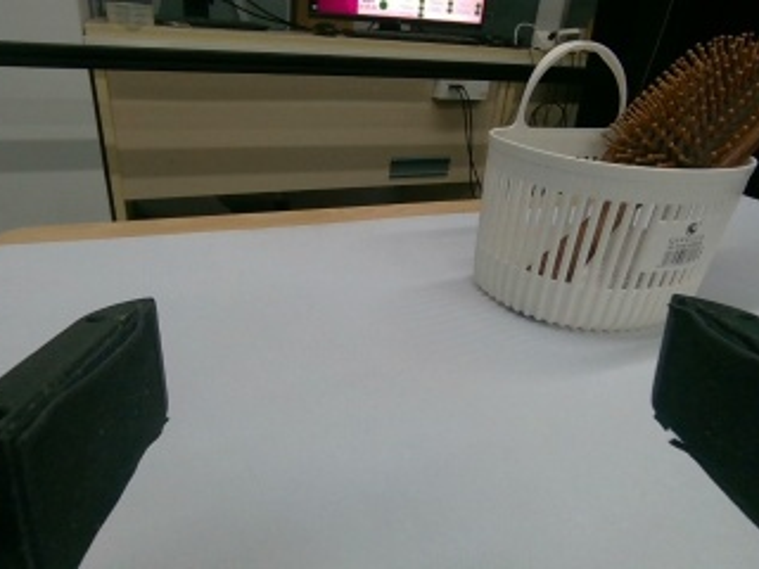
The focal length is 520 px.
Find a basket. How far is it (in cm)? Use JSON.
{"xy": [603, 231], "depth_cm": 27.6}
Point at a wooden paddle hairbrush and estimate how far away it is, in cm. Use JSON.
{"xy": [698, 124], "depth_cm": 31.5}
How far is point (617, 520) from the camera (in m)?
0.188
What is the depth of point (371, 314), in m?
0.312
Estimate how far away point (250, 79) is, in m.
1.323
